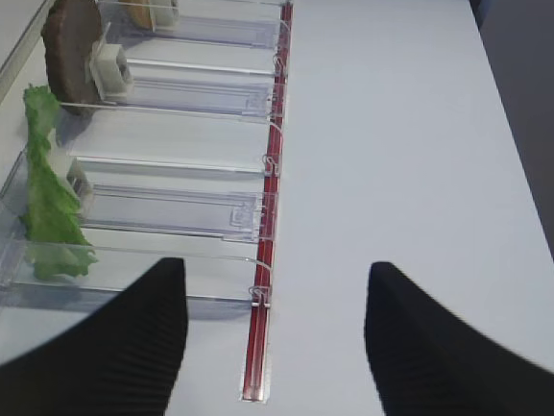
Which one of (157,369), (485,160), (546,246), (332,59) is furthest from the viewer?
(332,59)

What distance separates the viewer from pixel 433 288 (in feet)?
1.035

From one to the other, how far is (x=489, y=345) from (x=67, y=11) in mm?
333

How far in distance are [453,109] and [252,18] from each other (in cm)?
22.1

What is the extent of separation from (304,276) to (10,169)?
0.233 metres

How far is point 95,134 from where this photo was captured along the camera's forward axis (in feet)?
1.237

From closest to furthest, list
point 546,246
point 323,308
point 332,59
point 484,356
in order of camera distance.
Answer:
point 484,356
point 323,308
point 546,246
point 332,59

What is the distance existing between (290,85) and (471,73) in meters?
0.177

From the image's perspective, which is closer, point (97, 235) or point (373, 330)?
point (373, 330)

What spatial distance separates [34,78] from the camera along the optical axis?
1.344ft

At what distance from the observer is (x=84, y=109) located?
35.6cm

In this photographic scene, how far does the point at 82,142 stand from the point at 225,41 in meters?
0.172

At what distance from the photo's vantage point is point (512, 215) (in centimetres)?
35.3

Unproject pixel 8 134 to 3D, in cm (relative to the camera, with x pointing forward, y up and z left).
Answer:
(37.3, 5.8, 21.1)

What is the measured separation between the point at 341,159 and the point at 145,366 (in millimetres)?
303

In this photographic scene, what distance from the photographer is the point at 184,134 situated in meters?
0.382

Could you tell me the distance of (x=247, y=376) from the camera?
27.8 cm

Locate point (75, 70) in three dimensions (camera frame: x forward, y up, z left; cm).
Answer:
(33.3, 9.8, 14.3)

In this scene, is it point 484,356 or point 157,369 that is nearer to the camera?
point 484,356

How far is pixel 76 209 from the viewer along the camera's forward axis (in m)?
0.247

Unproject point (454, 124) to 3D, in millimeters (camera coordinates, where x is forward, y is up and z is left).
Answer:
(405, 73, -155)

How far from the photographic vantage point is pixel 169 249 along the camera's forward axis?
32.2cm

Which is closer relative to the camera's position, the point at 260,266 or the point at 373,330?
the point at 373,330
